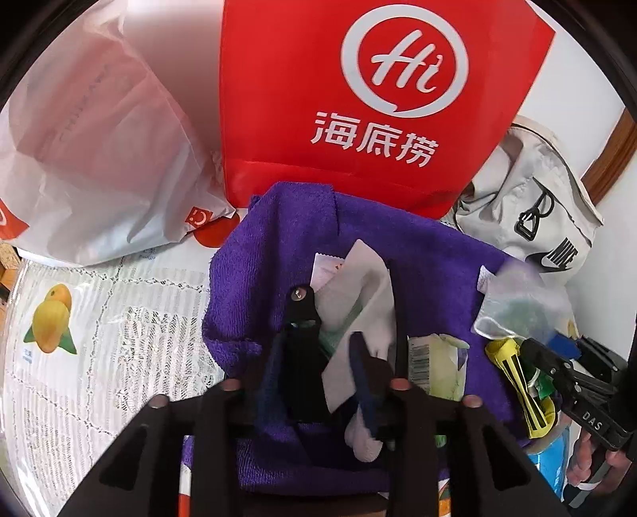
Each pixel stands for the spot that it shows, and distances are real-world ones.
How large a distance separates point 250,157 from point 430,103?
0.454 ft

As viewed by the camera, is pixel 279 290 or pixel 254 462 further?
pixel 279 290

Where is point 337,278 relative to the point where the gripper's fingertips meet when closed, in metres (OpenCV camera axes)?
(0.013, -0.033, 0.007)

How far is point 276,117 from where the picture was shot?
0.137 metres

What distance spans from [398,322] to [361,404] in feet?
0.261

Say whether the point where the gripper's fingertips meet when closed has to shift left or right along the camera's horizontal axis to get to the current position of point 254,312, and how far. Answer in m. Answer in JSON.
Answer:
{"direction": "left", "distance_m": 0.033}

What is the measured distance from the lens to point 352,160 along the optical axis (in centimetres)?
17.0

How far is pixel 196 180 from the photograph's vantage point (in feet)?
0.568

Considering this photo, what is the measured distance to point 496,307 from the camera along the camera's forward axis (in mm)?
188

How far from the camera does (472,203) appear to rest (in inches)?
9.36

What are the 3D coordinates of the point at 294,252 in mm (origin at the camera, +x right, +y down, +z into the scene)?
(-15, -18, 183)

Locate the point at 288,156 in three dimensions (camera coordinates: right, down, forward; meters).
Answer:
(-0.020, -0.090, 0.167)

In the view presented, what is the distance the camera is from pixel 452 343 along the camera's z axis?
0.140 m

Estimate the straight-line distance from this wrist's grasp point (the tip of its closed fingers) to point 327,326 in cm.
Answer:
1.3

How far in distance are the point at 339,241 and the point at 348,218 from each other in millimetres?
21

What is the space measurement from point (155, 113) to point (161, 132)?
0.61 inches

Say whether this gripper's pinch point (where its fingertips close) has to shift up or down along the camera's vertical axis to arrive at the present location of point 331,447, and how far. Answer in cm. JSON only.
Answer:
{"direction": "down", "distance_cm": 7.4}

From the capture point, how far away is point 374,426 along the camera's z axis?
0.216 feet

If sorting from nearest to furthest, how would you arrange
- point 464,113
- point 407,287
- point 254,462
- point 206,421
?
point 206,421 < point 254,462 < point 464,113 < point 407,287

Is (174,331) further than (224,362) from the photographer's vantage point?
Yes

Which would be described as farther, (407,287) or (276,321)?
(407,287)

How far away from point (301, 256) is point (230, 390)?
125 millimetres

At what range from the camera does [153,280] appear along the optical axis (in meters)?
0.160

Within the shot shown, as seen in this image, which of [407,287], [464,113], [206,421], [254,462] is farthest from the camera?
[407,287]

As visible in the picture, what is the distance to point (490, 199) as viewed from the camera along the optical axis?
21.4 cm

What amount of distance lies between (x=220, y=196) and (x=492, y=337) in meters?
0.277

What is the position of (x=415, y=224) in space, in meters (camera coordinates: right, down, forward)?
(0.089, -0.046, 0.201)
